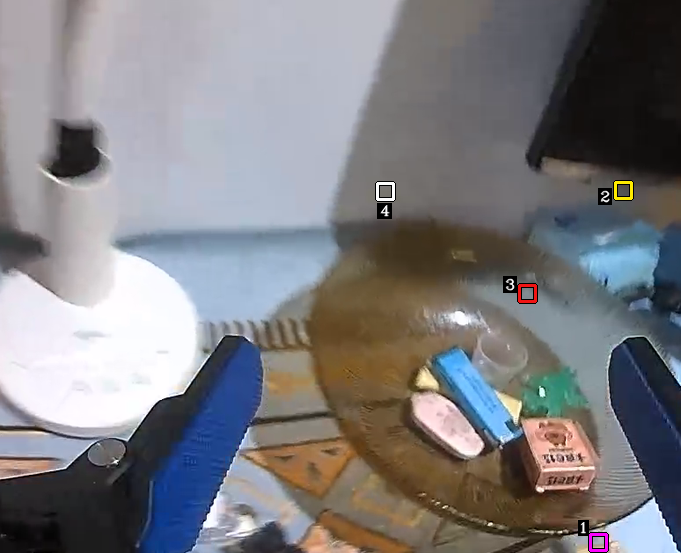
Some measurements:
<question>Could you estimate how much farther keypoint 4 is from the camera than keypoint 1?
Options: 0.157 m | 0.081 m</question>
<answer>0.157 m</answer>
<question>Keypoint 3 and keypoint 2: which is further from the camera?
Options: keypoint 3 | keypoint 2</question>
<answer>keypoint 2</answer>
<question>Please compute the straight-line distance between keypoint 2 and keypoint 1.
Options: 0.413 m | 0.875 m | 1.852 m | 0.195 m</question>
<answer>0.413 m</answer>
